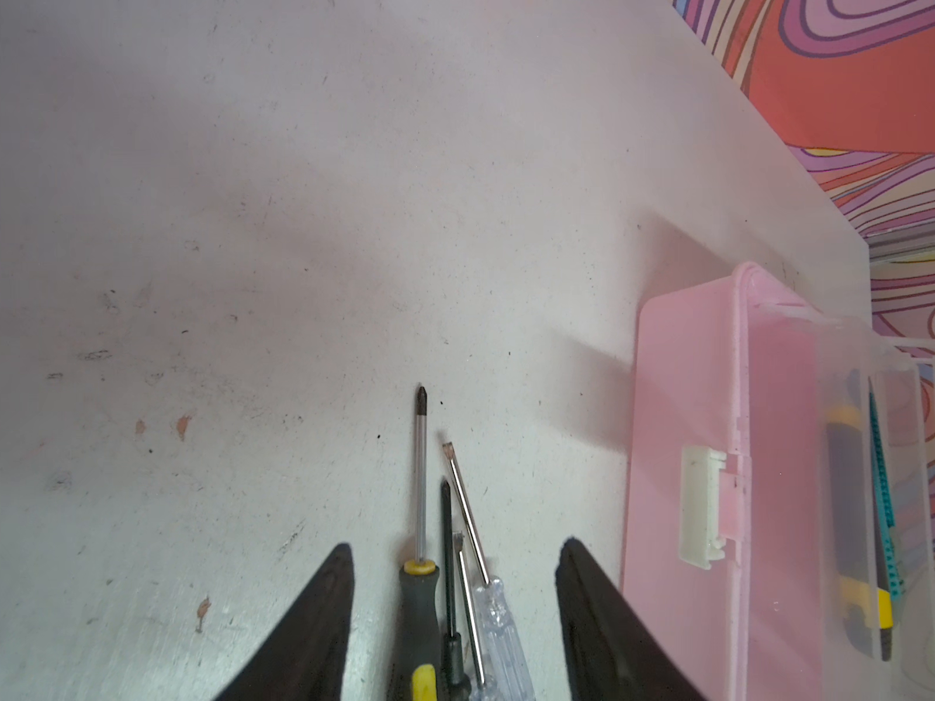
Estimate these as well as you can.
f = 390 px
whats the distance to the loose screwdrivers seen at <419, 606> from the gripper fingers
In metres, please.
Around 0.094 m
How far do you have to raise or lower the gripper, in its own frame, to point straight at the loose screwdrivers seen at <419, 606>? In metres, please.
Down by 0.083 m
